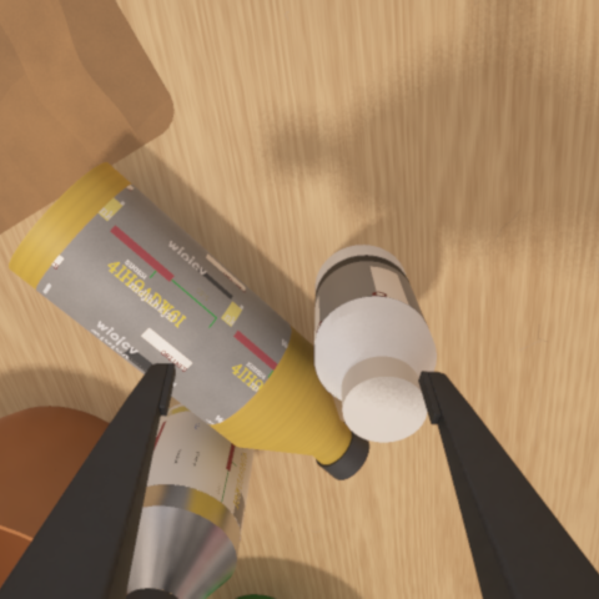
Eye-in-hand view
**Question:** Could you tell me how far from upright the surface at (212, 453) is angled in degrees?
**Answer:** About 0 degrees

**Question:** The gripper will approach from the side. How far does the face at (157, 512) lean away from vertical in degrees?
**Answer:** About 34 degrees

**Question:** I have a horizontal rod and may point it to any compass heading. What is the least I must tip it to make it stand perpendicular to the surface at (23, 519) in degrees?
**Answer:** About 0 degrees

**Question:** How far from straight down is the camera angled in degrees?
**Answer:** About 26 degrees

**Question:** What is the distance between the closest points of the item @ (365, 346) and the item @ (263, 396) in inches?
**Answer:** About 0.3 in

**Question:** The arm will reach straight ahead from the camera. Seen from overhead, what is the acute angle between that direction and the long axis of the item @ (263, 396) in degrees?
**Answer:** About 48 degrees

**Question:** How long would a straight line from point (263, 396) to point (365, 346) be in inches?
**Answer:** About 2.5 in

